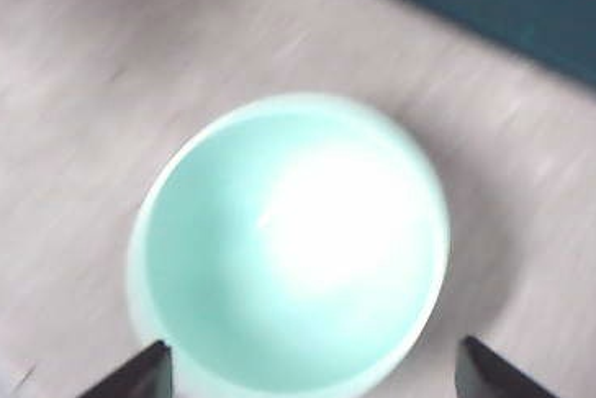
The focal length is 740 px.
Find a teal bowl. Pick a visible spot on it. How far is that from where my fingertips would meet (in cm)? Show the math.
Where the fingertips would meet: at (316, 363), depth ≈ 12.3 cm
Teal bowl: at (292, 236), depth ≈ 33.3 cm
Ahead = object depth - fingertip depth = 33.3 - 12.3 = 21.0 cm
Right of the fingertips ≈ -1.0 cm
Down from the fingertips ≈ -0.7 cm
Straight-line distance = √(ahead² + right² + down²) = √(21.0² + (-1.0)² + (-0.7)²) = 21.0 cm
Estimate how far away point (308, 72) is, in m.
0.356
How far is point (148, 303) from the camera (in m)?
0.283
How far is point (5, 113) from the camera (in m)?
0.395
